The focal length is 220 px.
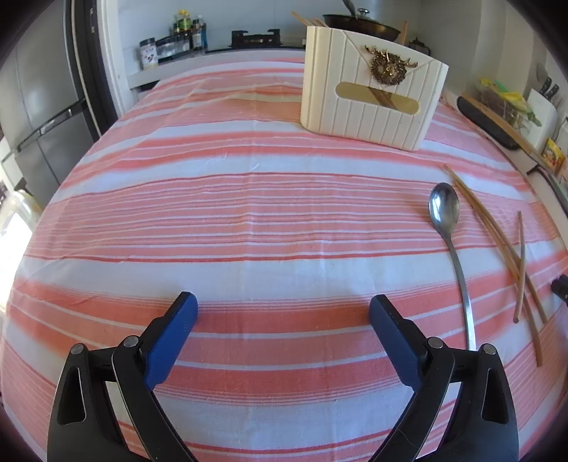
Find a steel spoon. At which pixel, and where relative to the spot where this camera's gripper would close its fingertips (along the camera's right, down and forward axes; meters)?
(443, 208), offset (0.132, -0.056, 0.012)

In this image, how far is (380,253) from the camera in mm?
134

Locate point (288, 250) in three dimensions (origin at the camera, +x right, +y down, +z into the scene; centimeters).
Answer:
(0.4, 0.9, 13.3)

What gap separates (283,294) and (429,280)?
0.10m

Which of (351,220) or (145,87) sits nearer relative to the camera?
(351,220)

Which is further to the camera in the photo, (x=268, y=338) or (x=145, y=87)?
(x=145, y=87)

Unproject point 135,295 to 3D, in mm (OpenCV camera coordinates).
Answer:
(-90, 37, 110)

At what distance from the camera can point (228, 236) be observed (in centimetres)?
13.8

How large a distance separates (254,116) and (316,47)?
12.0 cm

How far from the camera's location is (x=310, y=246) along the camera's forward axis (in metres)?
0.14

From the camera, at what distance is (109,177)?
0.18 meters

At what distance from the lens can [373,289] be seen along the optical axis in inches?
4.67

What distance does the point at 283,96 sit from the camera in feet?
0.98

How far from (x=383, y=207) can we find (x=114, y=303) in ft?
0.67

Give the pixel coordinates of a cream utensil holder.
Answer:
(369, 106)

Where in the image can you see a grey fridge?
(36,106)

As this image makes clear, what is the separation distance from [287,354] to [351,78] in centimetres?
23.3

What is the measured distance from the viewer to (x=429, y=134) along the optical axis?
26.3 centimetres

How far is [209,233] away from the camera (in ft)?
0.46

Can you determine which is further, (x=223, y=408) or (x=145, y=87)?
(x=145, y=87)
